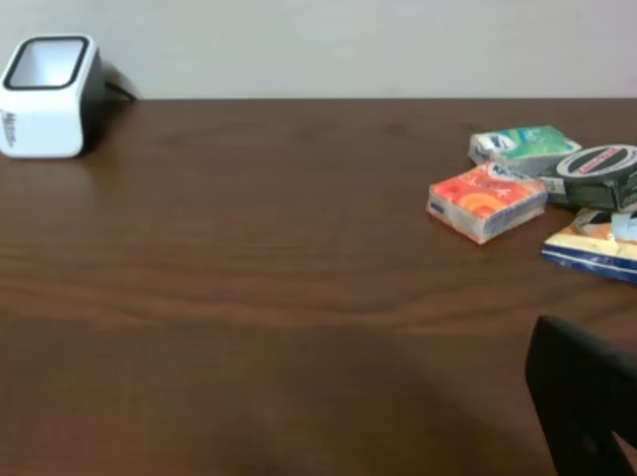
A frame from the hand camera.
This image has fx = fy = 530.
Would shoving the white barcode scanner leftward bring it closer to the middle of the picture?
no
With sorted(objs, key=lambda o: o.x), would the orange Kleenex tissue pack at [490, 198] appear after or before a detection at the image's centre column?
after
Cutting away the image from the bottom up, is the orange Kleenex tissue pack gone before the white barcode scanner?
yes
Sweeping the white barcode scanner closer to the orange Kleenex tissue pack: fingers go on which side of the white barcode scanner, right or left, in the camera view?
left
